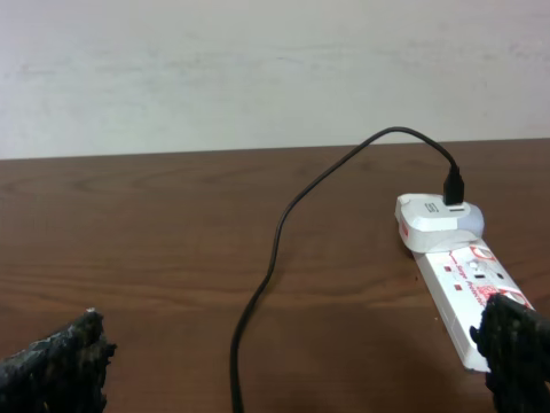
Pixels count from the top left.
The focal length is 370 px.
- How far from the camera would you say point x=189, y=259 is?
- 15.4 in
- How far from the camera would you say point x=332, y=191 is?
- 19.5 in
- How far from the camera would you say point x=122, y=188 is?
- 21.2 in
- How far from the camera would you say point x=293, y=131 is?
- 24.0 in
